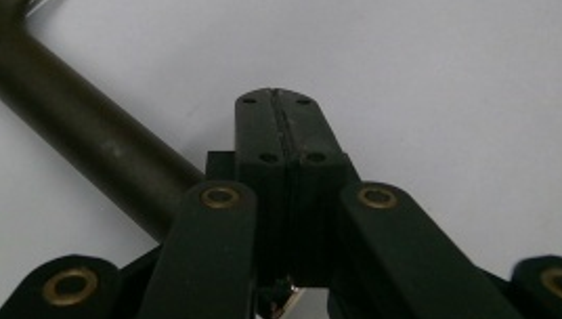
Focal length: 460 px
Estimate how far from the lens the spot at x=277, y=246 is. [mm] Approximately 82 mm
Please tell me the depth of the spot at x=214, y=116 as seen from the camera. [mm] Approximately 123 mm
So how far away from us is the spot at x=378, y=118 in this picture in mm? Approximately 126 mm
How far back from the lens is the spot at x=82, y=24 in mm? Approximately 128 mm
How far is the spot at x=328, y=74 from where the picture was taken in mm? Approximately 129 mm
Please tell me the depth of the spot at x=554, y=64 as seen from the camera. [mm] Approximately 135 mm
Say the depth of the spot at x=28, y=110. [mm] Approximately 109 mm
